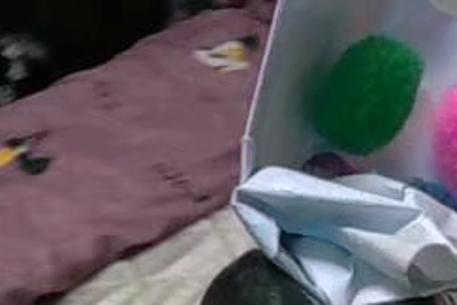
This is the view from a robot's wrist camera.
- answer left or right: which way must the green pompom move to be horizontally centred in the image?
- Left.
- Is the green pompom narrower than a width of 1.4 inches? (yes/no)
- Yes.
